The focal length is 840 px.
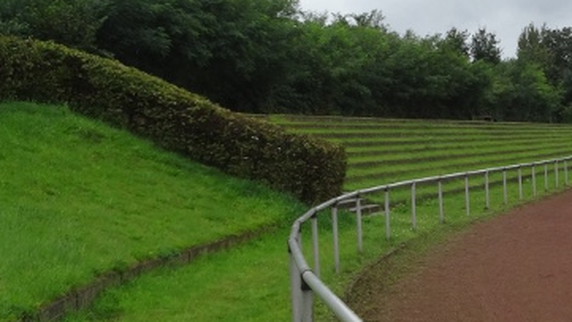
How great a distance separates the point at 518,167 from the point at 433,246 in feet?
21.9

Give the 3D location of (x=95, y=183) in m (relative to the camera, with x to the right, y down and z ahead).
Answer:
(-2.52, 0.29, 11.98)

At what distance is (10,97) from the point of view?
15107 millimetres

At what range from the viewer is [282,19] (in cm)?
2646

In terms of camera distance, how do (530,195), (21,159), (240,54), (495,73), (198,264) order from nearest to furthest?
(198,264) < (21,159) < (530,195) < (240,54) < (495,73)

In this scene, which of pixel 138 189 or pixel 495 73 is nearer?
pixel 138 189

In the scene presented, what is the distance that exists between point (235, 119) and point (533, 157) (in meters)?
16.9

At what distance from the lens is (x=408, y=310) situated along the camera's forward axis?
298 inches

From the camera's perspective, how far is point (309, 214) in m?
7.60

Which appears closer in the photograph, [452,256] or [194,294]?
[194,294]

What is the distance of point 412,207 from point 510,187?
26.1 feet

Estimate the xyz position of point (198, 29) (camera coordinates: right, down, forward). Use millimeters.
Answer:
(-2147, -3344, 21912)

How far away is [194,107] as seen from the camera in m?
15.2

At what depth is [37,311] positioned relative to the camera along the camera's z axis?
21.0ft

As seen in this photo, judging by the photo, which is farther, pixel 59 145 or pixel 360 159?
pixel 360 159

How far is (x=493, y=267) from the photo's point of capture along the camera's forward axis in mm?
9542

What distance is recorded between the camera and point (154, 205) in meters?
11.8

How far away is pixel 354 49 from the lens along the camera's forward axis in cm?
3586

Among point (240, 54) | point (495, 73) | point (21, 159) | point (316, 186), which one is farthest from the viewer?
point (495, 73)

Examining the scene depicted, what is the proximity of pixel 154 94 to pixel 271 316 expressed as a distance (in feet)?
30.5

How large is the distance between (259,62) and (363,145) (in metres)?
4.43

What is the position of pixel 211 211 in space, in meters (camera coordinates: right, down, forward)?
(-1.02, 0.72, 12.34)

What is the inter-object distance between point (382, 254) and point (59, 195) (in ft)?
13.2
